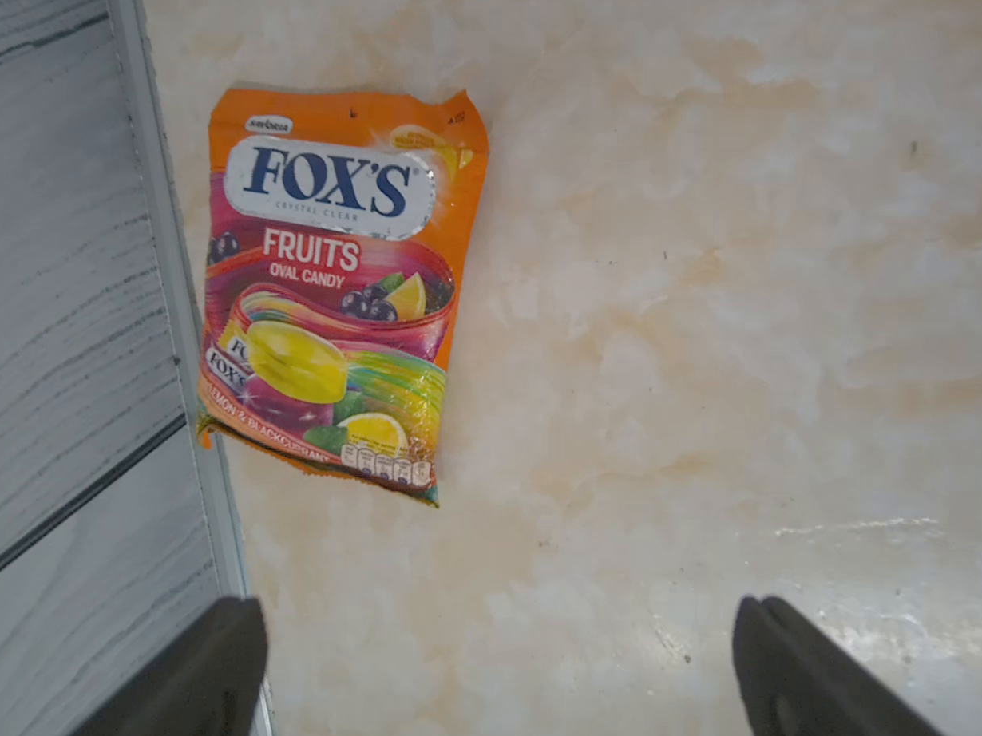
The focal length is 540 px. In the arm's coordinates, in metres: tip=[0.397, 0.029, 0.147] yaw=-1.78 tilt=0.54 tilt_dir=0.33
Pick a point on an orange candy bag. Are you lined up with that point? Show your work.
Orange candy bag: at (349, 178)
Going straight down, the gripper lands at: (576, 433)
Error right in the image: about -0.088 m
Error up in the image: about 0.098 m
Image right, in the arm's axes = (cos(yaw), sin(yaw)) = (cos(-1.78), sin(-1.78)) = (-0.208, -0.978)
Image up, in the arm's axes = (-sin(yaw), cos(yaw)) = (0.978, -0.208)
Move = error right * image right + error up * image up = -0.088 * (-0.208, -0.978) + 0.098 * (0.978, -0.208) = (0.114, 0.066) m
Goal = tip + move = (0.397, 0.029) + (0.114, 0.066) = (0.511, 0.095) m
Distance to move = sqrt(0.114^2 + 0.066^2) = 0.132 m
Lined up (within 0.02 m)? 0.132 >= 0.02, so no
